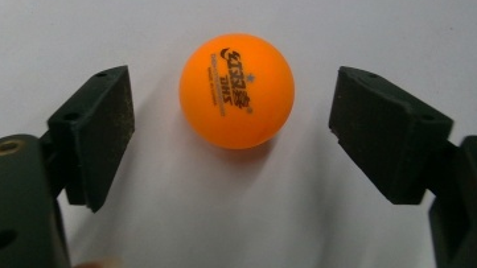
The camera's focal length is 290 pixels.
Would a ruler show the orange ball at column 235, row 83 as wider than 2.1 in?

no

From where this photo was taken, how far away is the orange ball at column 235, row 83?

That's 8.3 cm.

